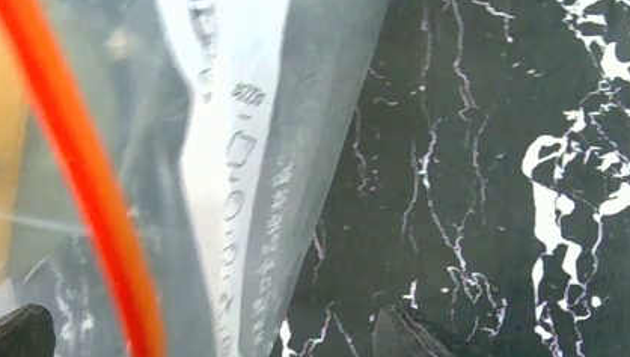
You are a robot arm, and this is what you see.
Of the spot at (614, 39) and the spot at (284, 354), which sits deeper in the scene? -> the spot at (284, 354)
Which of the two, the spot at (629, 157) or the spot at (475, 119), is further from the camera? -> the spot at (475, 119)
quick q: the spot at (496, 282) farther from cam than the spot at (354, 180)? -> no
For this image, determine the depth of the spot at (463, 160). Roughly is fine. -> 32 cm
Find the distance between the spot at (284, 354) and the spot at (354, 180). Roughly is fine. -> 13 cm
